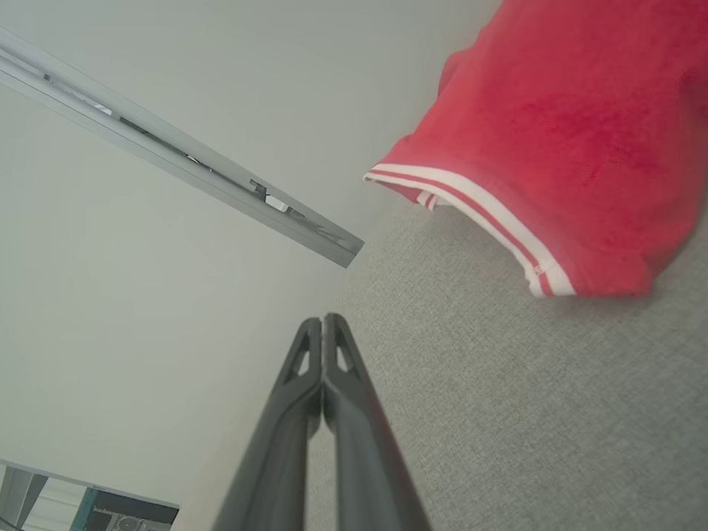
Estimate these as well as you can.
camera distance: pixel (418,422) less than pixel (371,82)? True or false?
True.
Compute the norm of the vector from pixel (337,57) to pixel (664,493). Measure in cm. Roughly is fine.
62 cm.
Say which is nearer to the lens: pixel (484,341) or pixel (337,57).
Pixel (484,341).
Work out how far pixel (664,493) is from the camera's viewpoint. Measure in cm. Roughly is fine.
12 cm.
Say the depth of pixel (430,237). Measure in cm. Roughly is fine.
30 cm.
Between pixel (430,237) and pixel (371,82), how far is it? Measure in cm. Roughly is fine.
41 cm.
So how far is pixel (418,422) from pixel (484,341)? Measure in cm. Roughly is fine.
6 cm.
Find the distance between pixel (540,134) and the camera. Measure in cm. Roughly is fine.
20 cm.
